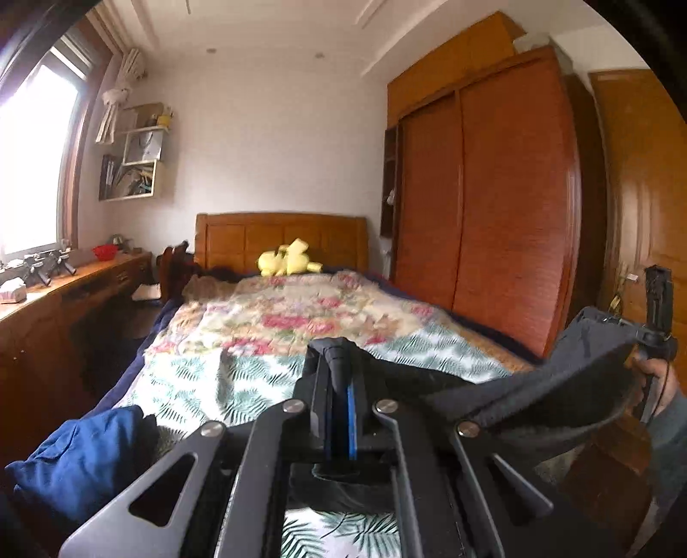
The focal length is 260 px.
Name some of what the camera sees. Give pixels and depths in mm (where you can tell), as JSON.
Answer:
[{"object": "bed", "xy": [300, 326], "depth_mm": 1202}, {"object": "yellow plush toy", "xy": [287, 262], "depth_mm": 1925}, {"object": "wardrobe", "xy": [485, 206], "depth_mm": 1145}, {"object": "blue garment", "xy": [81, 459]}, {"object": "black garment", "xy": [536, 399]}]

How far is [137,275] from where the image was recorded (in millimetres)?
1508

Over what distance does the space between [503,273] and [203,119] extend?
2401 millimetres

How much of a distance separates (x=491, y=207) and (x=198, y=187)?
6.790 feet

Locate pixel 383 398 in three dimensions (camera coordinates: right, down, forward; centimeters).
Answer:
(1.4, 3.9, 8.3)

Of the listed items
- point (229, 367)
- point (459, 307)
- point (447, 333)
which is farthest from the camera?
point (459, 307)

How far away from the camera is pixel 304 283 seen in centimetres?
180.5

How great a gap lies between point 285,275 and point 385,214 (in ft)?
3.51

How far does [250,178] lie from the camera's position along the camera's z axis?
76.58 inches

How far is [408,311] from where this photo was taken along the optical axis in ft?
4.13

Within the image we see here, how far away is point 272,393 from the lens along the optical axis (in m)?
0.67

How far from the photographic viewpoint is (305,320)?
128.0 cm

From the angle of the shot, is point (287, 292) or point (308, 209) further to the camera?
point (308, 209)

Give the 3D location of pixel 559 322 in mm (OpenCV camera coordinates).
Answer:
(866, 147, 771)

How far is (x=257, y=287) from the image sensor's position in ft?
5.50

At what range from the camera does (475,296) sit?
1.26 metres

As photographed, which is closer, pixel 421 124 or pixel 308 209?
pixel 421 124

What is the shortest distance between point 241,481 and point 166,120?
238.2 cm
